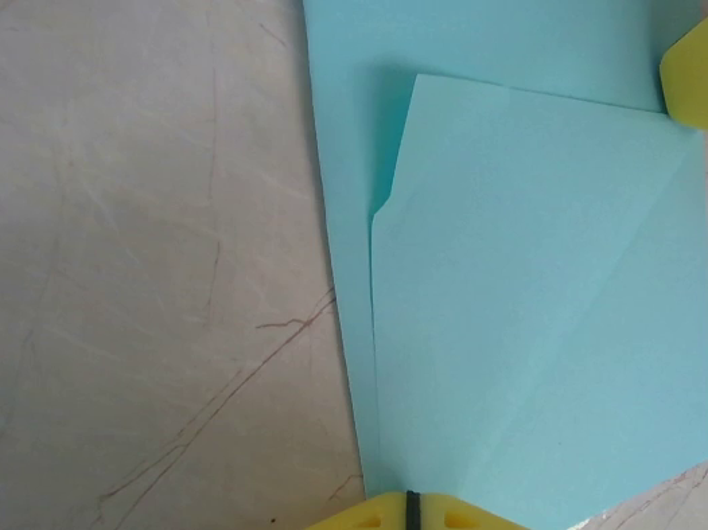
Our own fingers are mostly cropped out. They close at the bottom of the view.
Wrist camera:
**What's the distance to the paper at pixel x=541, y=261 from the camera position in centimeters?**
About 10.4 centimeters.

**Operator question: is the paper at pixel x=541, y=261 on the right of the gripper? Answer yes or no.**
yes

